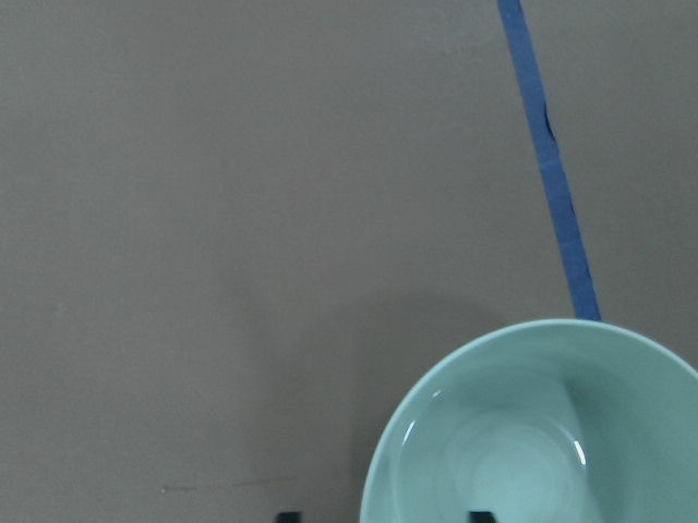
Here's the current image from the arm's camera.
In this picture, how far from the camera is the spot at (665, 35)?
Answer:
around 8.6 inches
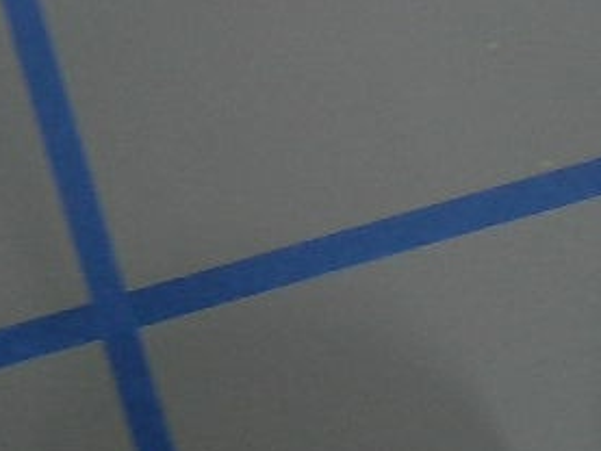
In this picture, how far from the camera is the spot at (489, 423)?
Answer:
around 10.4 inches
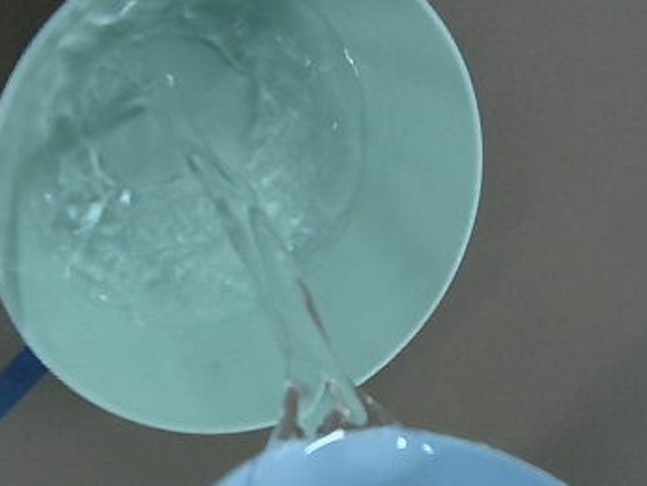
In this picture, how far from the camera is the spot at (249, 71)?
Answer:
around 9.1 inches
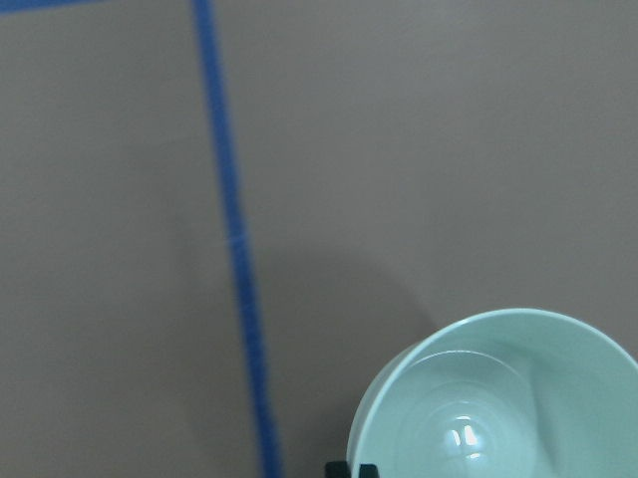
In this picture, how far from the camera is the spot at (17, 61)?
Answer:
around 9.0 inches
